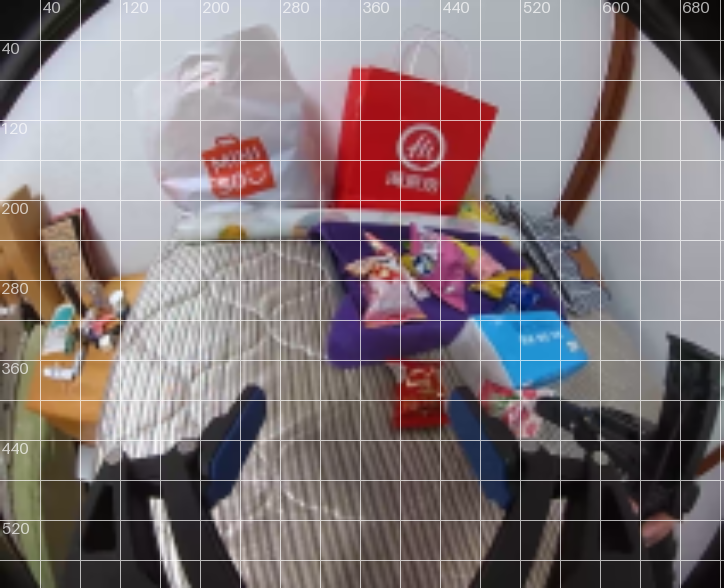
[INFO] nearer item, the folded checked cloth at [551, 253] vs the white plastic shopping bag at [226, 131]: the white plastic shopping bag
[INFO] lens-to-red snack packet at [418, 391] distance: 9 in
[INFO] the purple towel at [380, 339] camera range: 10 in
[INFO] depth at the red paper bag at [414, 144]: 15 in
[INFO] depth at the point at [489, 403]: 8 in
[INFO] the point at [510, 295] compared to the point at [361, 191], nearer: the point at [510, 295]
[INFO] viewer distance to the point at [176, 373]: 9 in
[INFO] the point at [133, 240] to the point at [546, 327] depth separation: 8 in
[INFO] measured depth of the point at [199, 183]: 12 in
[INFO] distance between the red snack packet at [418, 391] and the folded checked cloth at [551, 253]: 17 in
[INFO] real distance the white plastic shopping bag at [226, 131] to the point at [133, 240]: 16 in
